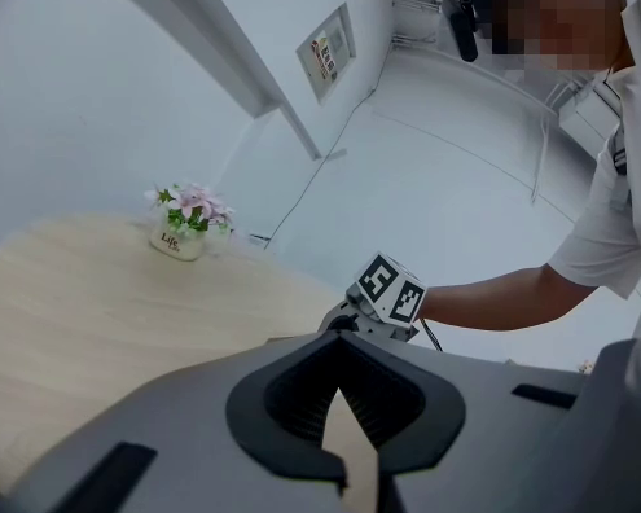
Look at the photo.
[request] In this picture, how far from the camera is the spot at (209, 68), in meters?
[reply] The camera is 0.54 m from the spot at (209, 68).
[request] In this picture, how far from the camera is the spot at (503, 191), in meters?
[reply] The camera is 1.16 m from the spot at (503, 191).
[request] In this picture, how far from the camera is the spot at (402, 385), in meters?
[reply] The camera is 0.07 m from the spot at (402, 385).
